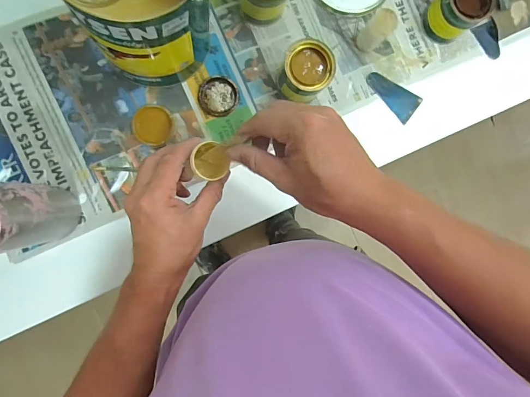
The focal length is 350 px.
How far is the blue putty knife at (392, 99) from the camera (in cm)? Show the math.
Opposite edges: (366, 77), (414, 112)
True span parallel to the image plane ~ 9.8 cm
Span in pixels = sqrt((414 - 366)**2 + (112 - 77)**2) = 59 px
Distance = focal length * true span / span in pixels = 350 * 9.8 / 59 = 58.1 cm
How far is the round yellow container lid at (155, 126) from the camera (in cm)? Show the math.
Opposite edges: (152, 105), (153, 147)
True span parallel to the image plane ~ 6.4 cm
Span in pixels = sqrt((153 - 152)**2 + (147 - 105)**2) = 42 px
Distance = focal length * true span / span in pixels = 350 * 6.4 / 42 = 53.3 cm
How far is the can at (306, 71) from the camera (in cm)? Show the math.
Opposite edges: (306, 38), (306, 103)
True span parallel to the image plane ~ 9.5 cm
Span in pixels = 103 - 38 = 65 px
Distance = focal length * true span / span in pixels = 350 * 9.5 / 65 = 51.2 cm
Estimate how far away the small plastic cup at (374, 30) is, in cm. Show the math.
Opposite edges: (393, 11), (359, 50)
True span parallel to the image plane ~ 8.0 cm
Span in pixels = sqrt((393 - 359)**2 + (50 - 11)**2) = 52 px
Distance = focal length * true span / span in pixels = 350 * 8.0 / 52 = 53.8 cm
